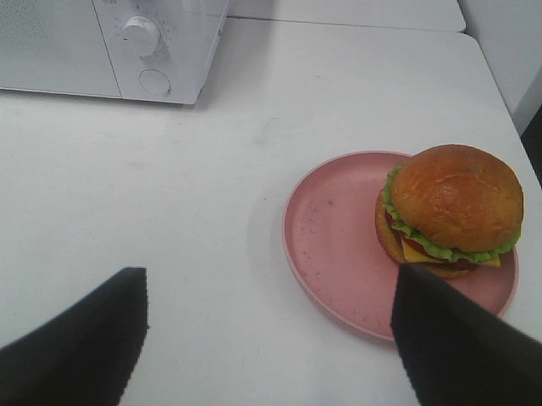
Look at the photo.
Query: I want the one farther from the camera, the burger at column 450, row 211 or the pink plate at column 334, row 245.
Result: the pink plate
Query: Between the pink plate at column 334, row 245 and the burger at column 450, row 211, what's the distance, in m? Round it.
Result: 0.11 meters
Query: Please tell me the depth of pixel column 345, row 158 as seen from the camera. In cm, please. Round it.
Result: 46 centimeters
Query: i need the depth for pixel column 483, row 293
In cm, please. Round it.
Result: 38 centimeters
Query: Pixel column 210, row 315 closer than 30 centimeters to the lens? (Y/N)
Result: N
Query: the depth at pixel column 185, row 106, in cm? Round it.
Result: 54 centimeters
